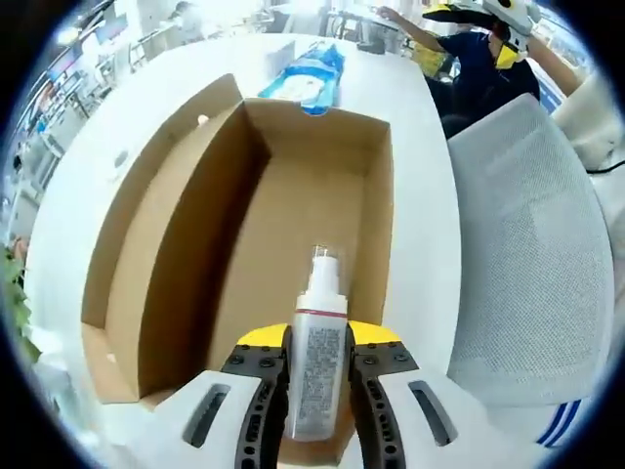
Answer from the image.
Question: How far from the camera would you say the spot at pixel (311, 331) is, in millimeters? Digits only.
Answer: 97

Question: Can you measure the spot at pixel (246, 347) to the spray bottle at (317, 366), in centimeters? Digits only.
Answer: 3.7

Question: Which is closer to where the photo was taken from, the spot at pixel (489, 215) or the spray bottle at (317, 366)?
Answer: spray bottle at (317, 366)

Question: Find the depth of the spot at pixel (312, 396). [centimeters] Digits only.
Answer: 7.6

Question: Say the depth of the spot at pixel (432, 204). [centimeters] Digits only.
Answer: 25.7

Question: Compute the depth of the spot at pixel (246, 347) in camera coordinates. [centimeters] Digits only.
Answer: 7.7

